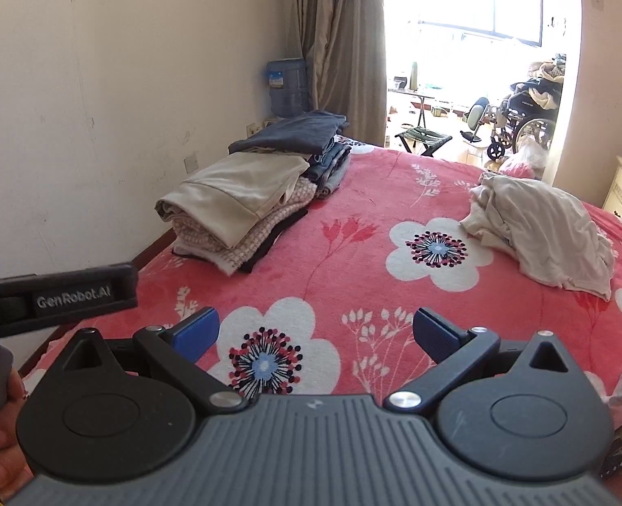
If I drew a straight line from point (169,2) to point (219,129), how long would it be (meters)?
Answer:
0.80
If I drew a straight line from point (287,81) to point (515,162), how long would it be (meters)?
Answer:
1.57
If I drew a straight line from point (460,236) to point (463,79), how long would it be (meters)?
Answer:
2.76
